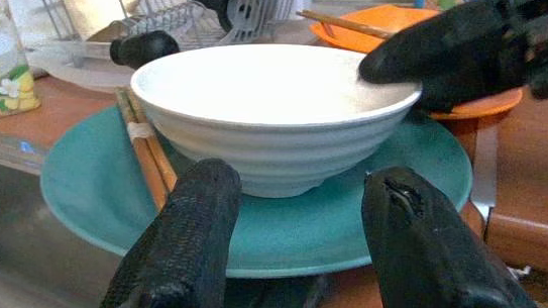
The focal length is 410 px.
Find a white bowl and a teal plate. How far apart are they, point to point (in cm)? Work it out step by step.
White bowl: at (235, 97), depth ≈ 29.2 cm
Teal plate: at (307, 233), depth ≈ 20.0 cm
Difference across the image ≈ 8.8 cm
Depth difference = 29.2 - 20.0 = 9.2 cm
Total distance = √(difference across the image² + depth difference²) = √(8.8² + 9.2²) = 12.7 cm
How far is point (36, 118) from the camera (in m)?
0.40
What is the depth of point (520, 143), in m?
0.30
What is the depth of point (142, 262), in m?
0.06
